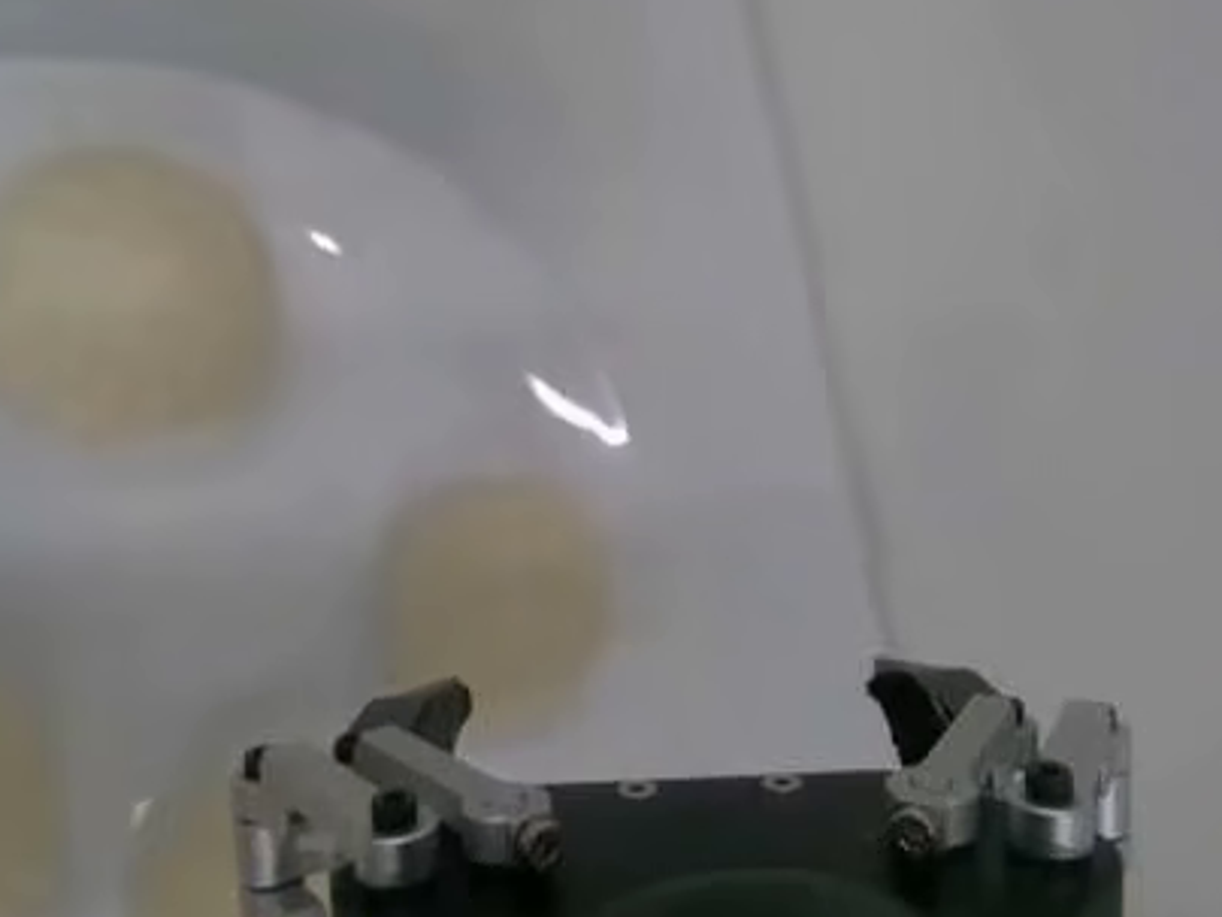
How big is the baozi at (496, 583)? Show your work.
Real size ≈ 8.7 cm
Edge pixels: (496, 482), (496, 727)
Size in the image = 727 − 482 = 245 px
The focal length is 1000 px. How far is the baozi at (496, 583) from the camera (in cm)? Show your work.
Distance = focal length × real size / size in the image = 1000 × 8.7 / 245 = 35.5 cm
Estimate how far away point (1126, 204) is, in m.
0.425
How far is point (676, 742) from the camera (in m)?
0.404
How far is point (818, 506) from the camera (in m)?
0.503
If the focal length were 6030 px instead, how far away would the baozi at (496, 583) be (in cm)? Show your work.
Distance = focal length × real size / size in the image = 6030 × 8.7 / 245 = 214.1 cm
